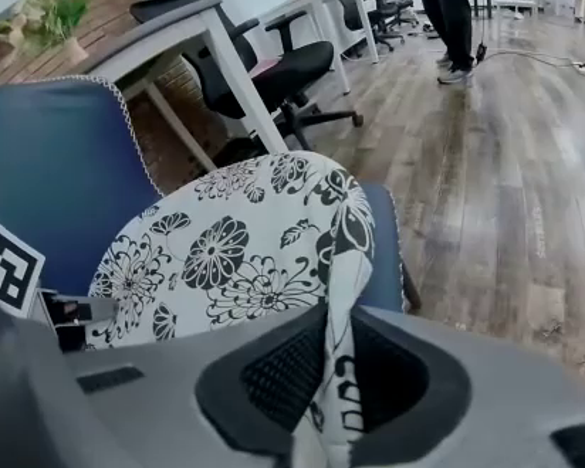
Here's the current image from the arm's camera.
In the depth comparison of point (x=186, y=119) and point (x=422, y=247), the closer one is point (x=422, y=247).
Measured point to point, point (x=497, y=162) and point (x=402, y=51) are 191.1 centimeters apart.
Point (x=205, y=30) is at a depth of 42.5 centimeters.
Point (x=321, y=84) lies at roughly 167.1 centimeters from the camera.
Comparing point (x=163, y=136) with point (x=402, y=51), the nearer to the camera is point (x=163, y=136).
